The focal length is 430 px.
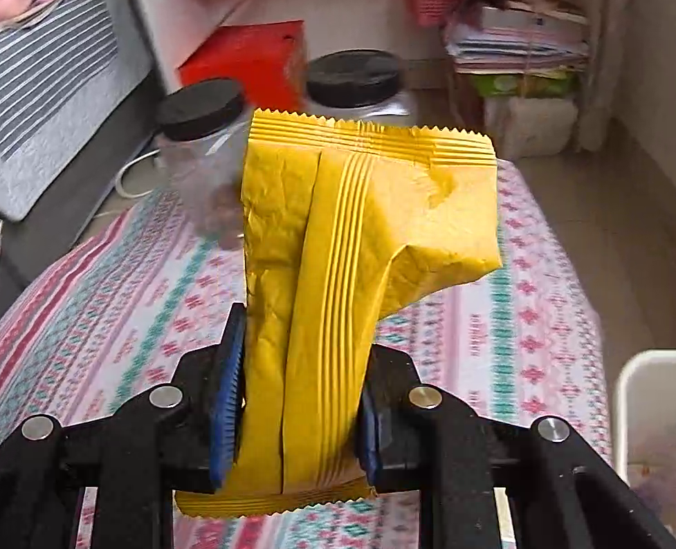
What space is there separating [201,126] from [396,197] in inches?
12.14

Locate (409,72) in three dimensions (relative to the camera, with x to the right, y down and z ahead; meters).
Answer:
(0.226, -0.600, 1.175)

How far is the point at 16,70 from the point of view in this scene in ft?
1.897

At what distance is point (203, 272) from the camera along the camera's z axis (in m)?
0.431

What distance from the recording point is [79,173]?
828 millimetres

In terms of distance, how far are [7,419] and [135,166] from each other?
91.0 cm

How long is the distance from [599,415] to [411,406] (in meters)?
0.286

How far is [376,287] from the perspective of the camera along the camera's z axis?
8.7 centimetres

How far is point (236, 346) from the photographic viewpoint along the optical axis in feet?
0.301

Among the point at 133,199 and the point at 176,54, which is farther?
the point at 133,199

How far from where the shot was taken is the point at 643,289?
0.626m

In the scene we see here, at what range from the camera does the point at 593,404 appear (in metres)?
0.280

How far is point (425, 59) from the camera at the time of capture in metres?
1.141

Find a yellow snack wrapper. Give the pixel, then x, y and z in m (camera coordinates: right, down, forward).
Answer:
(347, 259), at (0.002, -0.003, 0.086)

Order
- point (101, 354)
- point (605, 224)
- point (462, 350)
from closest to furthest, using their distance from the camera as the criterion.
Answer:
point (462, 350)
point (101, 354)
point (605, 224)

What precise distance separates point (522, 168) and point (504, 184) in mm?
490

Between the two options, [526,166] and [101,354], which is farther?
[526,166]

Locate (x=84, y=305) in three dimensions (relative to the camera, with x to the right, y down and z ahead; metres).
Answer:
(-0.277, 0.043, 0.411)
